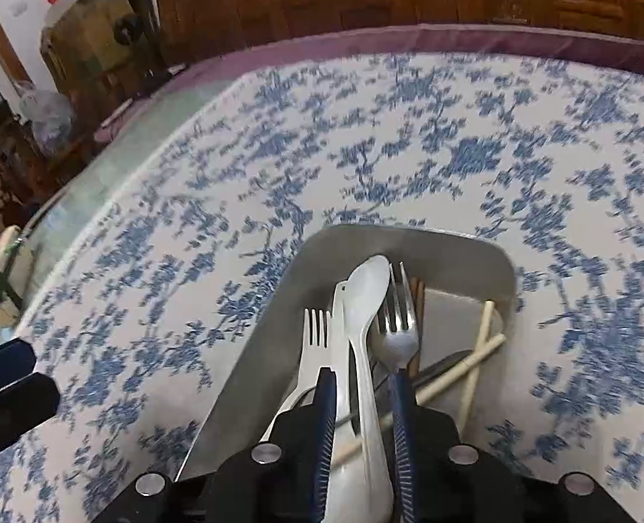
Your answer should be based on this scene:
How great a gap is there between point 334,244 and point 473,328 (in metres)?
0.10

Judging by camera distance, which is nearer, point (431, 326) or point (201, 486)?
point (201, 486)

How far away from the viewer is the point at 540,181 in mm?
271

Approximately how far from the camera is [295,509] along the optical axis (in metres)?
0.06

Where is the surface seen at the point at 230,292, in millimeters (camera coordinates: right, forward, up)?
(-72, 293, -23)

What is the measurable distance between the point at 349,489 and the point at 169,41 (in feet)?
6.47

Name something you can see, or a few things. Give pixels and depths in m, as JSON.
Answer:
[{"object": "metal tray", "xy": [255, 352], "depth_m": 0.195}]

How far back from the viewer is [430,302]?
229mm

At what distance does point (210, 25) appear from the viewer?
4.497 feet

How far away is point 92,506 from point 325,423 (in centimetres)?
25.2

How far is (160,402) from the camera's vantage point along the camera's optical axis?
24.8 centimetres

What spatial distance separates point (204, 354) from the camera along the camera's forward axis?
263 mm

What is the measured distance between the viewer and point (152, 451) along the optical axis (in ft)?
0.73

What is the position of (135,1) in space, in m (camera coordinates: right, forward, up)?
(-0.991, 1.437, 1.335)

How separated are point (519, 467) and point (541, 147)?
27.7cm

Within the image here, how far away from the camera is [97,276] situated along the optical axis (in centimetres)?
38.5

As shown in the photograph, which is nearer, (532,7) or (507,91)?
(507,91)
